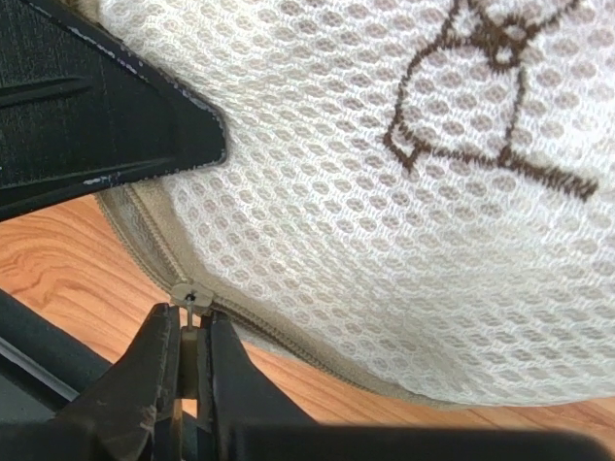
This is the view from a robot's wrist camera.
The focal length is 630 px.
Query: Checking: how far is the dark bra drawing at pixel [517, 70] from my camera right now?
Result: 11.7 centimetres
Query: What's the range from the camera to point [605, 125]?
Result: 11.7 centimetres
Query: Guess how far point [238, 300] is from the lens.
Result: 13.9 centimetres
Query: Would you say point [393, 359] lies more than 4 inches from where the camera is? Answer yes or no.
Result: yes
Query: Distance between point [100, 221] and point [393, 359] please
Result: 11.9 centimetres
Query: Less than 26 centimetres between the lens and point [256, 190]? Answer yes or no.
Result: yes
